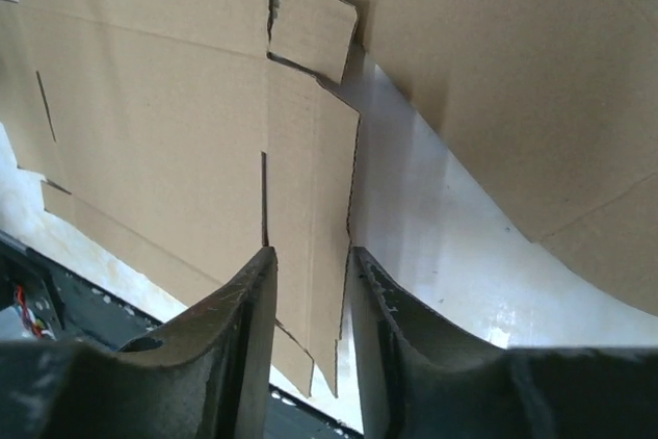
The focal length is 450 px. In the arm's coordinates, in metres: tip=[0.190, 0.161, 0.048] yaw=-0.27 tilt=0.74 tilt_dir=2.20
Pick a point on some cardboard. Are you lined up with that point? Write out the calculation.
Cardboard: pixel (572, 51)
Where the gripper would land if lowered straight down: (372, 211)
Gap right in the picture ≈ 0.059 m
Gap up in the picture ≈ 0.066 m
Picture right, in the arm's axes = (cos(yaw), sin(yaw)) = (cos(-0.27), sin(-0.27)) = (0.964, -0.267)
Picture up, in the arm's axes = (-sin(yaw), cos(yaw)) = (0.267, 0.964)
Move = gap right · picture right + gap up · picture up = 0.059 · (0.964, -0.267) + 0.066 · (0.267, 0.964) = (0.074, 0.048) m
New position = tip + move = (0.190, 0.161) + (0.074, 0.048) = (0.264, 0.209) m
Distance to move = √(0.074² + 0.048²) = 0.088 m
Lined up (within 0.02 m)? 0.088 ≥ 0.02, so no
